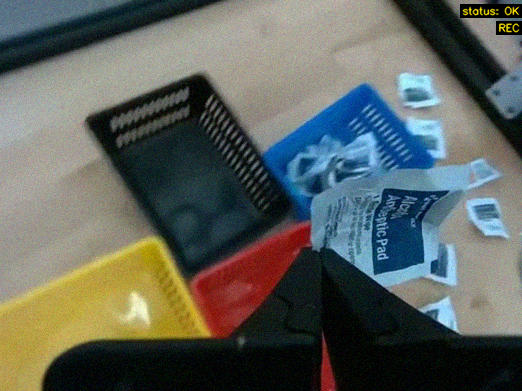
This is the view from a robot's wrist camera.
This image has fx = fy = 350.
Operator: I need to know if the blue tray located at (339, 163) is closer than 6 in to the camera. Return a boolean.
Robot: false
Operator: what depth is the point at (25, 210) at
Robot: 11.9 in
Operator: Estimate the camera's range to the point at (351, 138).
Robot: 15.8 in
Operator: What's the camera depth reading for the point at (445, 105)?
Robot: 18.3 in
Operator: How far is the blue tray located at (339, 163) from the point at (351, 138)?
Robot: 2.5 in
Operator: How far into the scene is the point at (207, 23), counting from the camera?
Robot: 16.3 in
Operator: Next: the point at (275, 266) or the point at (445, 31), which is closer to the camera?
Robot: the point at (275, 266)
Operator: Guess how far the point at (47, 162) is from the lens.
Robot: 12.6 in
